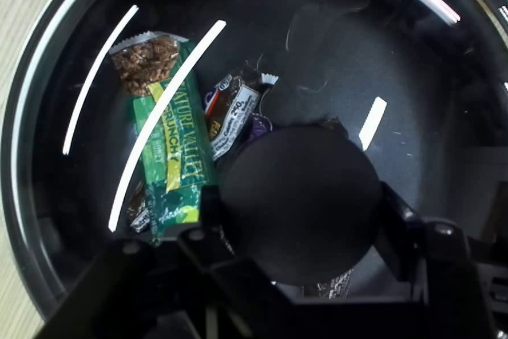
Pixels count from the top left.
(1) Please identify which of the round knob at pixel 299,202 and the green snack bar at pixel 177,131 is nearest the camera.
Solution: The round knob
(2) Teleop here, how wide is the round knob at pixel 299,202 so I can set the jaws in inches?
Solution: 2.1in
